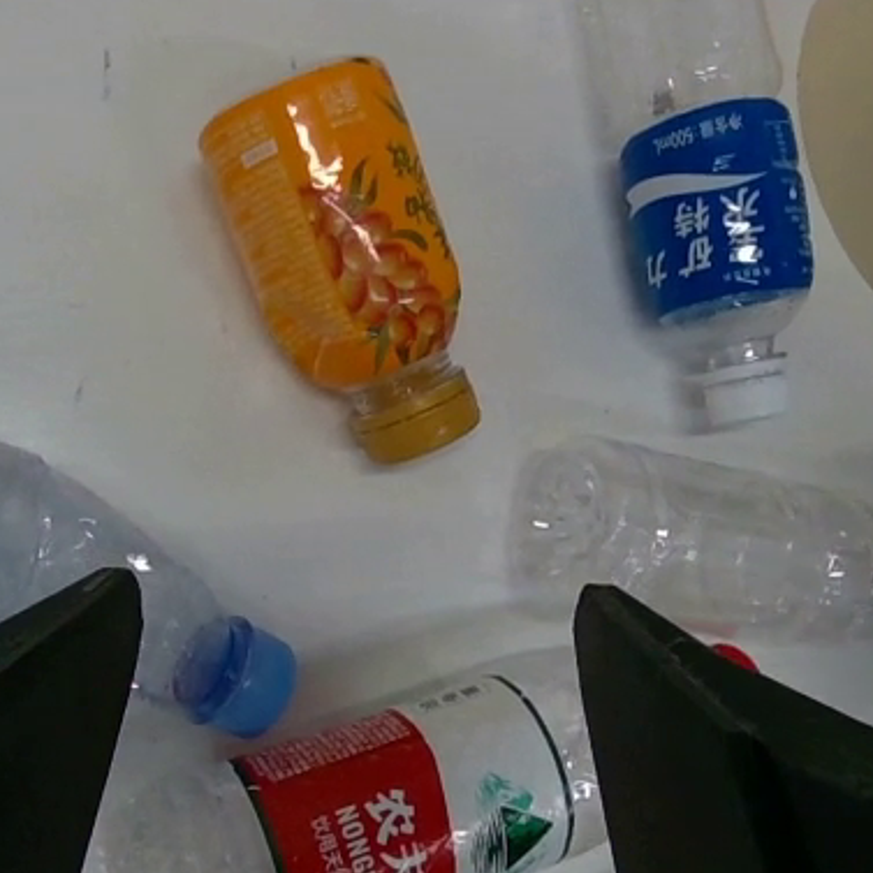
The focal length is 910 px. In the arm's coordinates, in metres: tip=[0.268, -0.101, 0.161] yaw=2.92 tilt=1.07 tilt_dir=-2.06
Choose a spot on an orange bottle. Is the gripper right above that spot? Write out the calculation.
Orange bottle: pixel (313, 158)
Going straight down, the gripper lands at: (189, 597)
Offset right in the picture ≈ 0.023 m
Offset up in the picture ≈ 0.122 m
Picture right, in the arm's axes = (cos(yaw), sin(yaw)) = (cos(2.92), sin(2.92)) = (-0.976, 0.220)
Picture up, in the arm's axes = (-sin(yaw), cos(yaw)) = (-0.220, -0.976)
Move = offset right × picture right + offset up × picture up = 0.023 × (-0.976, 0.220) + 0.122 × (-0.220, -0.976) = (-0.049, -0.114) m
Target = tip + move = (0.268, -0.101) + (-0.049, -0.114) = (0.219, -0.215) m
Length of the move = √((-0.049)² + (-0.114)²) = 0.124 m
Lined up (within 0.02 m)? 0.124 ≥ 0.02, so no
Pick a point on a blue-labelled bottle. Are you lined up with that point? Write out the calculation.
Blue-labelled bottle: pixel (684, 65)
Going straight down, the gripper lands at: (189, 597)
Offset right in the picture ≈ 0.211 m
Offset up in the picture ≈ 0.231 m
Picture right, in the arm's axes = (cos(yaw), sin(yaw)) = (cos(2.92), sin(2.92)) = (-0.976, 0.220)
Picture up, in the arm's axes = (-sin(yaw), cos(yaw)) = (-0.220, -0.976)
Move = offset right × picture right + offset up × picture up = 0.211 × (-0.976, 0.220) + 0.231 × (-0.220, -0.976) = (-0.257, -0.179) m
Target = tip + move = (0.268, -0.101) + (-0.257, -0.179) = (0.011, -0.280) m
Length of the move = √((-0.257)² + (-0.179)²) = 0.313 m
Lined up (within 0.02 m)? 0.313 ≥ 0.02, so no
